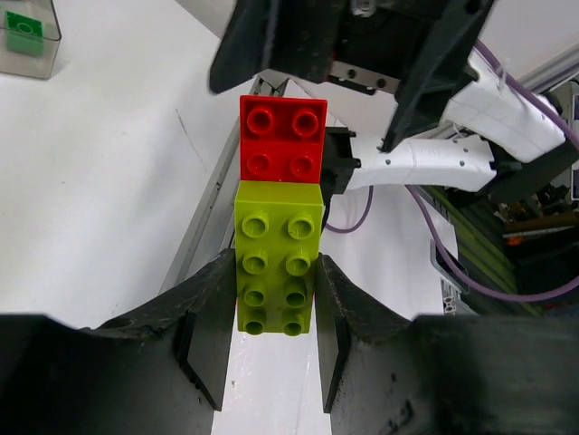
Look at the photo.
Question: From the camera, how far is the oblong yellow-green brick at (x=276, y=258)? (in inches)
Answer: Roughly 5.3 inches from the viewpoint.

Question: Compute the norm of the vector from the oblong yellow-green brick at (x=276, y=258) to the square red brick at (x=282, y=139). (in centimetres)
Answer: Approximately 4.6 centimetres.

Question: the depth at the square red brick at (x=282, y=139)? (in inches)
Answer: It's roughly 5.4 inches from the lens.

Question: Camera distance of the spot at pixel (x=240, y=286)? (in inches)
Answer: It's about 5.5 inches away.

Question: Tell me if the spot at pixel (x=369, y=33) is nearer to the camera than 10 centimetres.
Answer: Nope.

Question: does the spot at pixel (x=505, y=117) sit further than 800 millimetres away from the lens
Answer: Nope.

